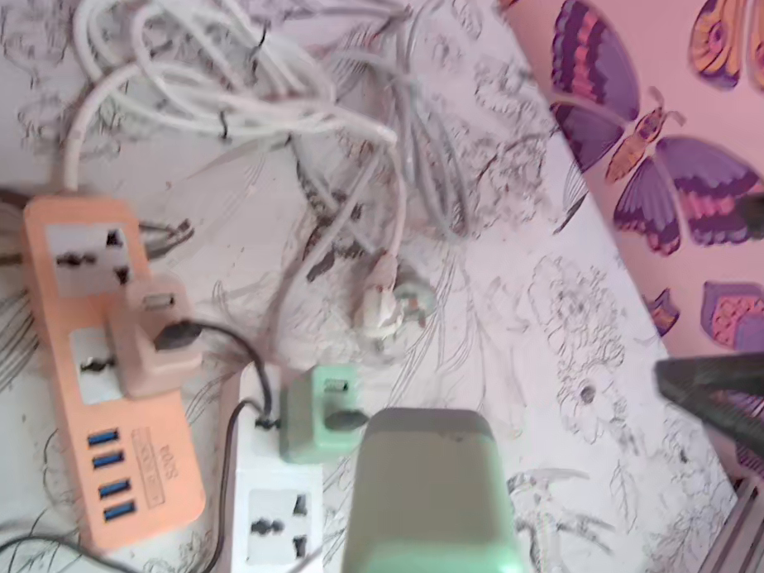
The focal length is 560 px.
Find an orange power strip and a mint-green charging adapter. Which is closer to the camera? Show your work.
Orange power strip: pixel (128, 438), depth ≈ 25.8 cm
Mint-green charging adapter: pixel (432, 565), depth ≈ 7.4 cm
Depths: 7.4 < 25.8
Answer: mint-green charging adapter
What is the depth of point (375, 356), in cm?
39.3
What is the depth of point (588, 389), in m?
0.531
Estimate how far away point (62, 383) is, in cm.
24.9
